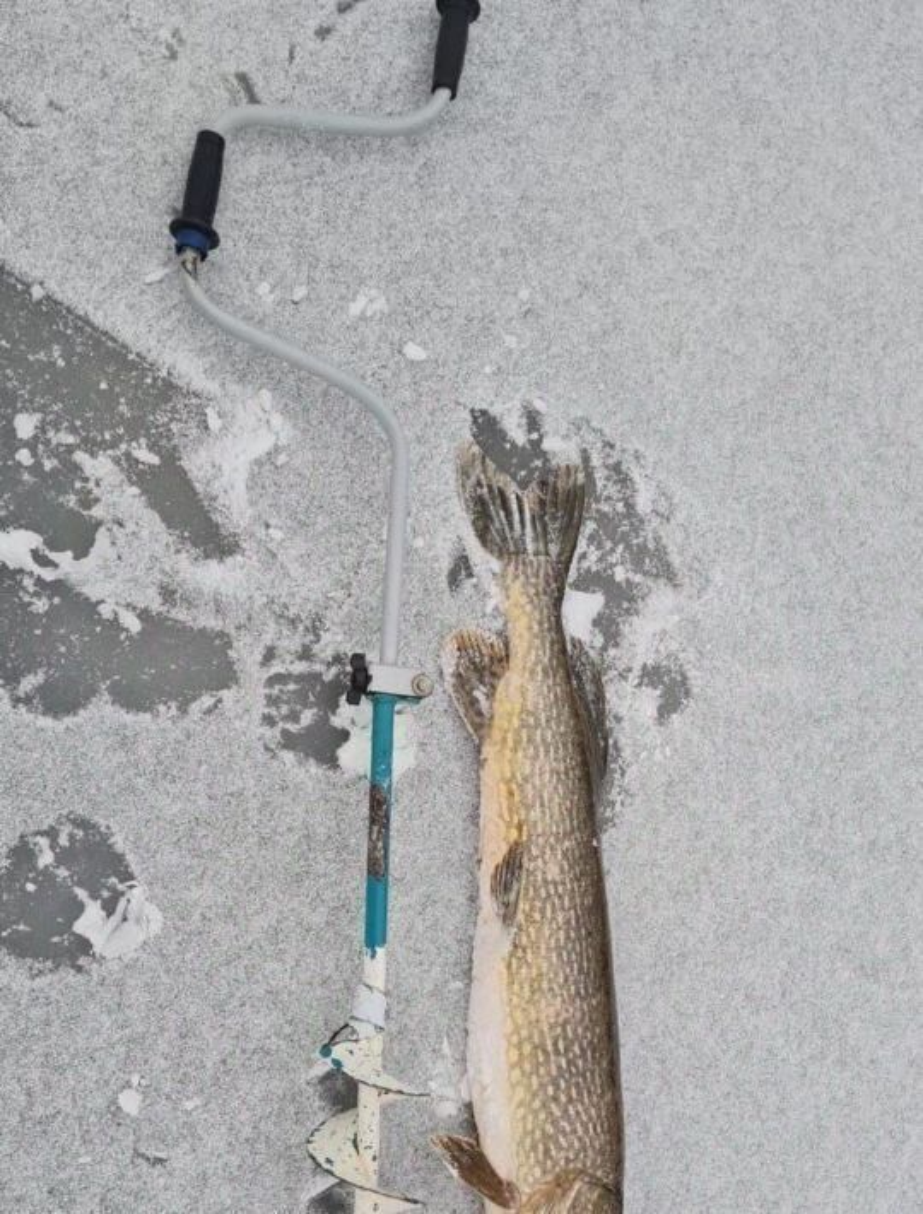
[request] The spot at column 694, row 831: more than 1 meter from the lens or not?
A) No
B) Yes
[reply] B)
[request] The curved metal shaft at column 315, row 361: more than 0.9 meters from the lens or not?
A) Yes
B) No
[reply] A)
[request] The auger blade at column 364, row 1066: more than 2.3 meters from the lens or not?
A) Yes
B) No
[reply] B)
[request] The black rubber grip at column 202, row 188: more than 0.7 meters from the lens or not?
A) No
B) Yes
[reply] B)
